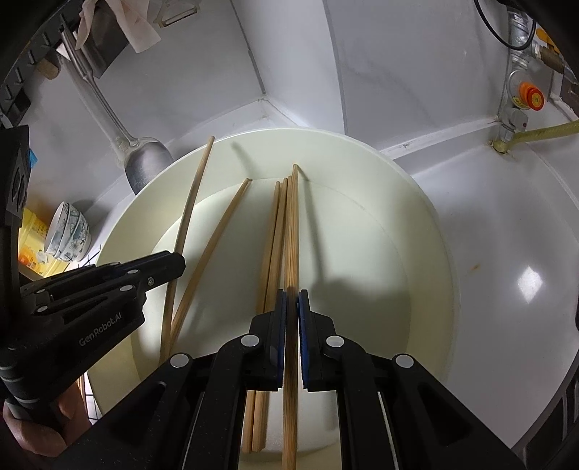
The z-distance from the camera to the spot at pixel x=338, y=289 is 15.5 cm.
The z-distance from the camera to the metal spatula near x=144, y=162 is 26.6 cm.
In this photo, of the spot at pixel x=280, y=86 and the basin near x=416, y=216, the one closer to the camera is the basin near x=416, y=216.
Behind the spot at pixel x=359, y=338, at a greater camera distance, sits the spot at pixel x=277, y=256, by 3.9 cm.
